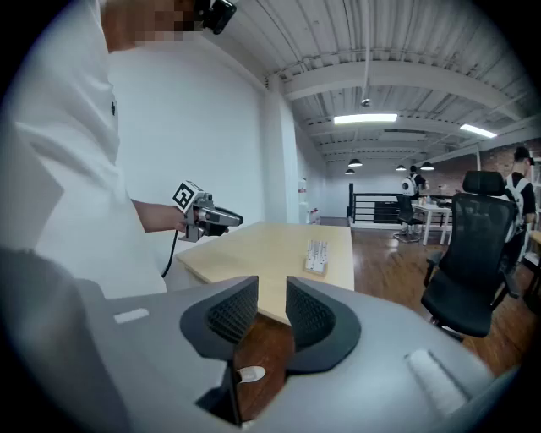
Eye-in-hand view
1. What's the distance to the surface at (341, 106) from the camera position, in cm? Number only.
213.9
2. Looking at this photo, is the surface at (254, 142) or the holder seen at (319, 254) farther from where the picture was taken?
surface at (254, 142)
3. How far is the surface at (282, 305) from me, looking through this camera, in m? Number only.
0.358
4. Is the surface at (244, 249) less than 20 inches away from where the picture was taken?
Nope
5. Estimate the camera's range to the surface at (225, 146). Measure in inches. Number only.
41.6
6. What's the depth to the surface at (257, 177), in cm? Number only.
149.5
